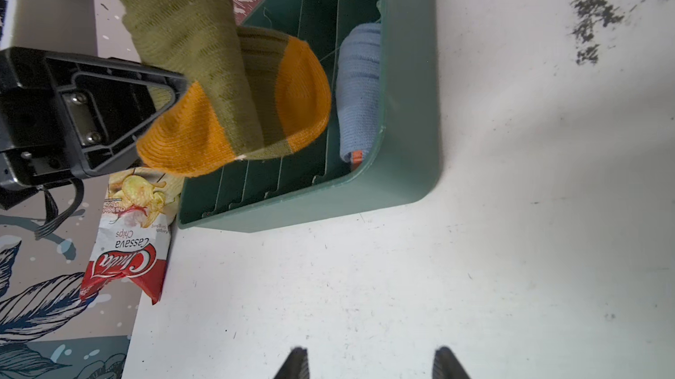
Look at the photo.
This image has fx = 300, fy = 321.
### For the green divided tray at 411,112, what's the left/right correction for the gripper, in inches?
1.1 in to the right

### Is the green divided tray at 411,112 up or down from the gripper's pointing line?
up

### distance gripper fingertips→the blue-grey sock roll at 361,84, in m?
approx. 0.154 m

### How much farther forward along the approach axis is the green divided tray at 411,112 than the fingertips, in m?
approx. 0.133 m

